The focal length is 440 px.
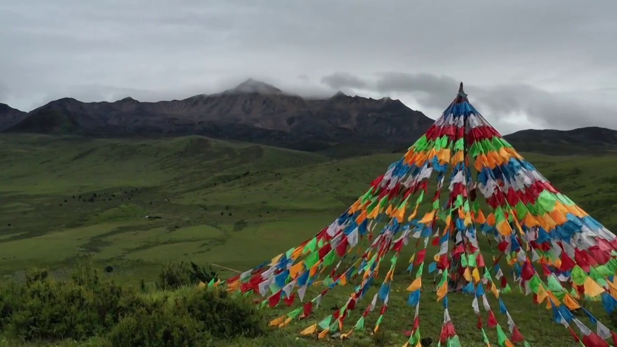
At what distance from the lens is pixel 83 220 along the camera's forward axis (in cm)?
5591

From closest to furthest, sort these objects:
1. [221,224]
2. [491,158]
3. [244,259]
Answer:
[491,158], [244,259], [221,224]

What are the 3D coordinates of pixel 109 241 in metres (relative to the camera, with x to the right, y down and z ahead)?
(-18.08, 6.19, 39.62)

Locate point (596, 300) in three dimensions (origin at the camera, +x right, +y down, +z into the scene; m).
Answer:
(7.54, 3.33, 11.41)

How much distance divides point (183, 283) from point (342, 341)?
536 centimetres

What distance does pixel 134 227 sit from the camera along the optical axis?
48000 millimetres

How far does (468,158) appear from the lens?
28.4 feet

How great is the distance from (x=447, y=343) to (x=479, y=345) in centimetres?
170

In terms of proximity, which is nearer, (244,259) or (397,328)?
(397,328)

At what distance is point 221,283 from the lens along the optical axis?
9102 mm

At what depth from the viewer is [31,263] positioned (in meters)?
28.5

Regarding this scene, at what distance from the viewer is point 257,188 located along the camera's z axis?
246ft

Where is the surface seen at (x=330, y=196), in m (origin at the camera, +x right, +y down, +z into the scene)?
(3.43, 3.50, 66.81)

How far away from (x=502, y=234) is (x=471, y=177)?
70.7 inches

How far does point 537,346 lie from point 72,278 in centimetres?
918

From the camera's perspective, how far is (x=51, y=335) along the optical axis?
726cm

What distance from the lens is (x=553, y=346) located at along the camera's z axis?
8219 millimetres

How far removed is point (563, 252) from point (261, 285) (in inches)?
205

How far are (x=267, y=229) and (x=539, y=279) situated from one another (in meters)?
39.9

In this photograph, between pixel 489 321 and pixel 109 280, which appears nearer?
pixel 489 321

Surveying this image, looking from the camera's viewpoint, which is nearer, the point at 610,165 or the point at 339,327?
the point at 339,327

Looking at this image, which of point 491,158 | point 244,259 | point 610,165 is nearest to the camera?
point 491,158

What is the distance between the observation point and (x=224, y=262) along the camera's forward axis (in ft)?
97.2
